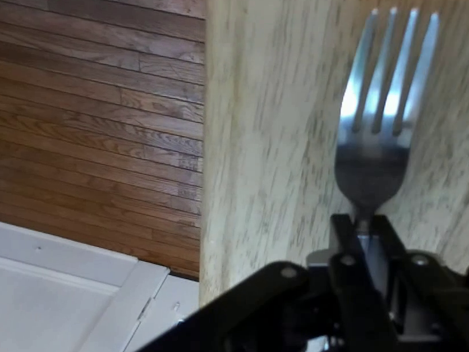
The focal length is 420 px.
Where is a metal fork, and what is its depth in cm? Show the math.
Pixel: (372, 151)
Opposite edges: (341, 106), (415, 123)
Size in the image = sqrt((415 - 341)^2 + (123 - 106)^2) = 76 px
True size ≈ 2.7 cm
Depth = focal length * true size / size in the image = 420 * 2.7 / 76 = 14.9 cm
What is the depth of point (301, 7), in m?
0.14
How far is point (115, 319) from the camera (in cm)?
155.0
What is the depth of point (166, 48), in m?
1.18
